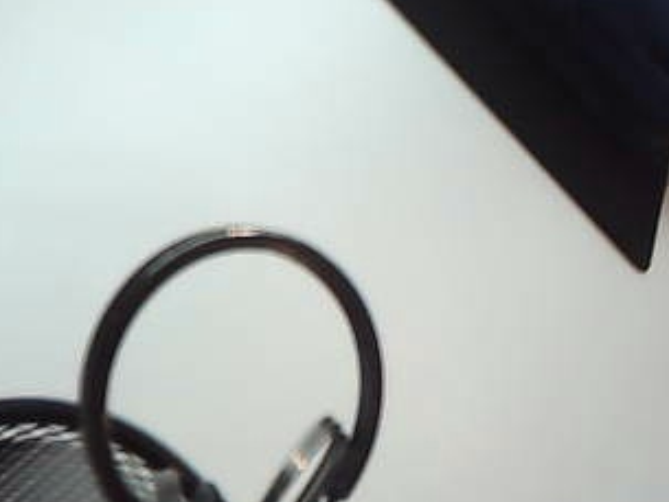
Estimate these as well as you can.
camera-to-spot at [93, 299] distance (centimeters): 34.1
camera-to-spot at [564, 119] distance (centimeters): 71.9
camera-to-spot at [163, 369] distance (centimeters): 34.6
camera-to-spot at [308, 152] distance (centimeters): 48.0
